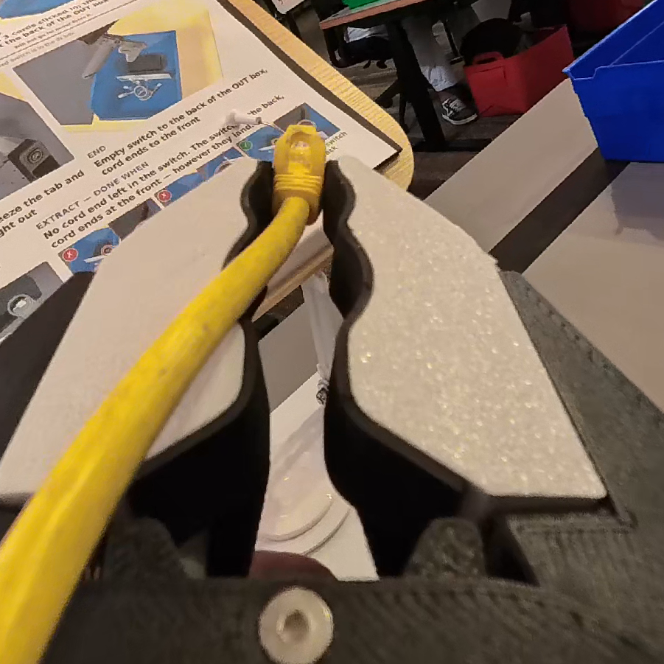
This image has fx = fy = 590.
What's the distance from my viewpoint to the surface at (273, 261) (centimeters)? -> Roughly 10.0cm.
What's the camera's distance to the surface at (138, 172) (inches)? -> Roughly 12.2in.
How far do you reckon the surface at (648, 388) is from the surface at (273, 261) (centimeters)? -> Roughly 33.5cm.
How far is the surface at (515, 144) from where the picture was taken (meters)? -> Roughly 0.688m.
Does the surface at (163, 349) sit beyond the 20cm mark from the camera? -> No.
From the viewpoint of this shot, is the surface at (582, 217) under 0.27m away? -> No.
